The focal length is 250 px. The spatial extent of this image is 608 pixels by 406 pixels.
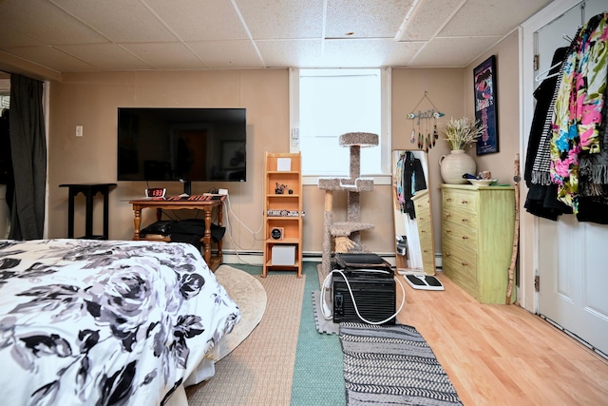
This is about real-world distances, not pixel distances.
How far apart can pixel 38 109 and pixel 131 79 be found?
1.04 m

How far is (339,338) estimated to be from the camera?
1.49 meters

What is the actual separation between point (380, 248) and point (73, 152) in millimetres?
3627

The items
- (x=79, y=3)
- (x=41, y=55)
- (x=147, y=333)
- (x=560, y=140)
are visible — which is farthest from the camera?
(x=41, y=55)

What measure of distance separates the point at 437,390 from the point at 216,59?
3.10m

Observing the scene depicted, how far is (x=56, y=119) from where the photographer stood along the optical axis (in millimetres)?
2826

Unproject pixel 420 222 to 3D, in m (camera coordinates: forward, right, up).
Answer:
(2.59, 1.20, -0.20)

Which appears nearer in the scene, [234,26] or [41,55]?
[234,26]

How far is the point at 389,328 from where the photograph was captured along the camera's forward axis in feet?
5.16

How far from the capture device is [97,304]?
0.64 metres

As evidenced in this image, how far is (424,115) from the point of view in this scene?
269 cm

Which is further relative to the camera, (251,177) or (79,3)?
(251,177)

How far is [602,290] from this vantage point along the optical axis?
1.38m

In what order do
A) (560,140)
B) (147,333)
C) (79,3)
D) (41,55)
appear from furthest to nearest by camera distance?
(41,55)
(79,3)
(560,140)
(147,333)

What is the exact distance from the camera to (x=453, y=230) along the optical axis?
236 centimetres

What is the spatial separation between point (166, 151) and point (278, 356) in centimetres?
219

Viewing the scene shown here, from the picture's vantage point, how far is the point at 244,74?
2.76m

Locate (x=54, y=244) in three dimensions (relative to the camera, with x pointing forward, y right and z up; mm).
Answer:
(1051, -1048, -176)

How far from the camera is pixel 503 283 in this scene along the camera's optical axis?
1.95m

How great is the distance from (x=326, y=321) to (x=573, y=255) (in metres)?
1.59

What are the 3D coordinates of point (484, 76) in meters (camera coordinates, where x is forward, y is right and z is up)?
(2.35, 1.69, 1.19)

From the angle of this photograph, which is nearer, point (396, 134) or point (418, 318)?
point (418, 318)

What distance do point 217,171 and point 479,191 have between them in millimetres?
2349
